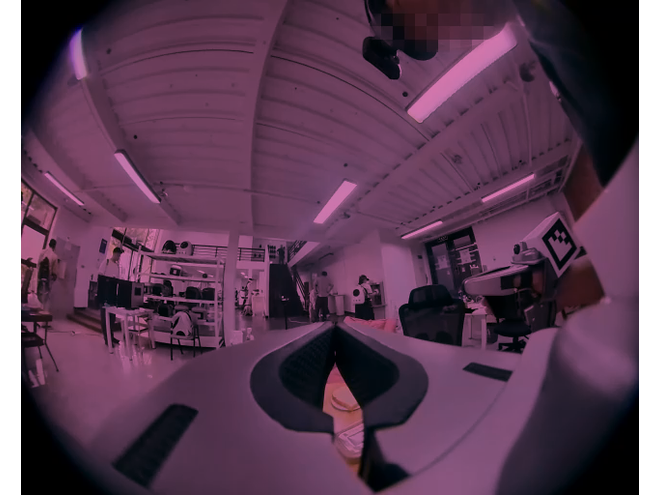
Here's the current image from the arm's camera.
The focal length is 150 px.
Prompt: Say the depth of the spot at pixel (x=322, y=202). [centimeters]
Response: 282 cm

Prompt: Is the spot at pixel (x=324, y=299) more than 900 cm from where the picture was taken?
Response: no

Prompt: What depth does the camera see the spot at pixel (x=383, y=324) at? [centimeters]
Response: 141 cm

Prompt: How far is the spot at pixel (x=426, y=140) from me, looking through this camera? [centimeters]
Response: 144 cm

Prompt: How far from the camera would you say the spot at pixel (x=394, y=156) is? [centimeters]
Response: 175 cm

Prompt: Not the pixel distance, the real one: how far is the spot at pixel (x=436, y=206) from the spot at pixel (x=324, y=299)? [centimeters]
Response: 395 cm

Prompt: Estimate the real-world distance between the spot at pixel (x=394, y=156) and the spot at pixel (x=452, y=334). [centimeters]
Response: 214 cm

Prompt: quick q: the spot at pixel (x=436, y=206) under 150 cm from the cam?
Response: no

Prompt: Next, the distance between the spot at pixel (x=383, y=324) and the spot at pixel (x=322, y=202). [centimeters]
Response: 235 cm

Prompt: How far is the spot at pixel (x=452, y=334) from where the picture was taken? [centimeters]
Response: 79 cm

